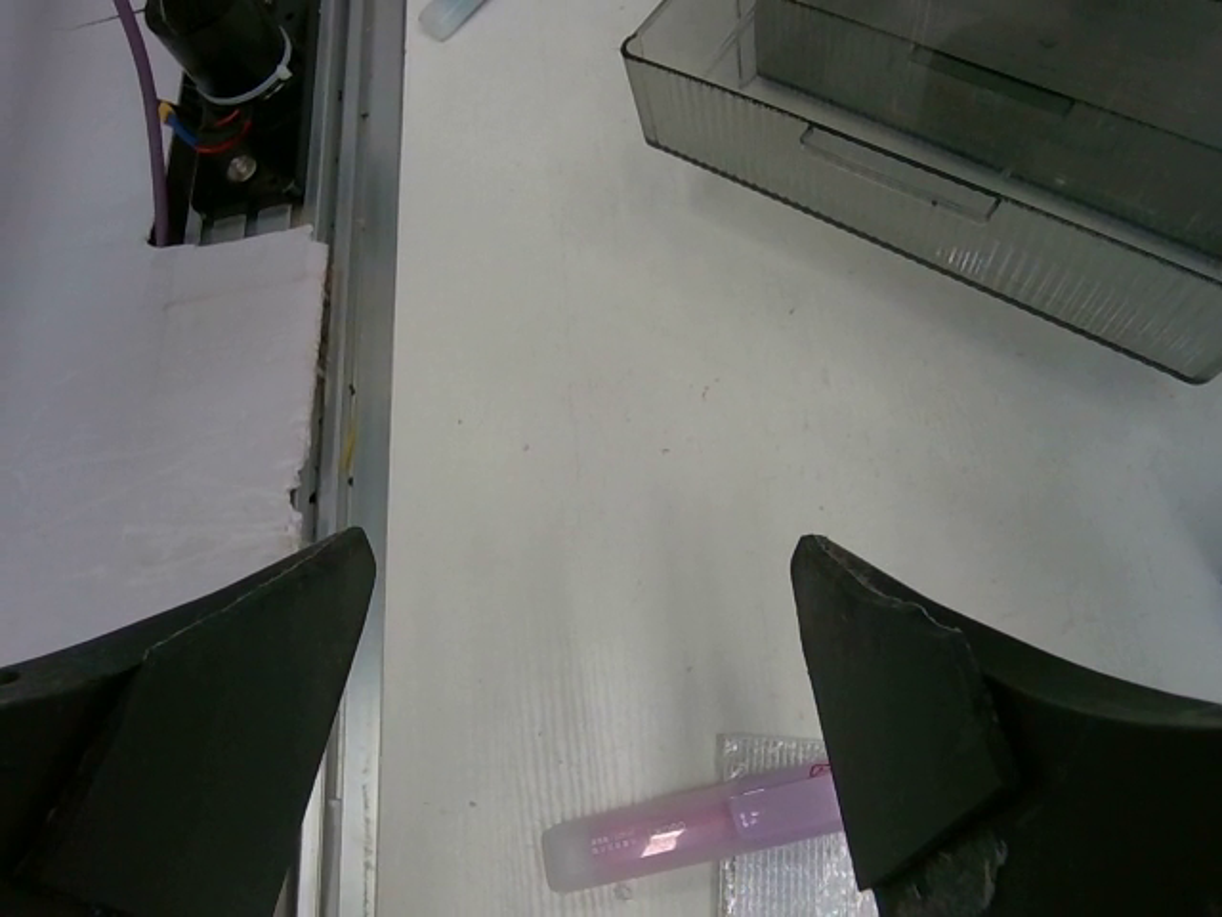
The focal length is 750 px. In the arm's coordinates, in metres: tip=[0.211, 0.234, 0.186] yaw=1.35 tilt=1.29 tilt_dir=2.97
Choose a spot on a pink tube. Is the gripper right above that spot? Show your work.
Pink tube: at (669, 833)
Going straight down, the gripper lands at: (664, 671)
Offset right in the picture ~ 0.002 m
Offset up in the picture ~ -0.059 m
Picture right, in the arm's axes = (cos(yaw), sin(yaw)) = (cos(1.35), sin(1.35)) = (0.219, 0.976)
Picture up, in the arm's axes = (-sin(yaw), cos(yaw)) = (-0.976, 0.219)
Move = offset right * picture right + offset up * picture up = 0.002 * (0.219, 0.976) + (-0.059) * (-0.976, 0.219) = (0.058, -0.011) m
New position = tip + move = (0.211, 0.234) + (0.058, -0.011) = (0.269, 0.223) m
Length of the move = sqrt(0.058**2 + (-0.011)**2) = 0.059 m
Lined up (within 0.02 m)? 0.059 >= 0.02, so no
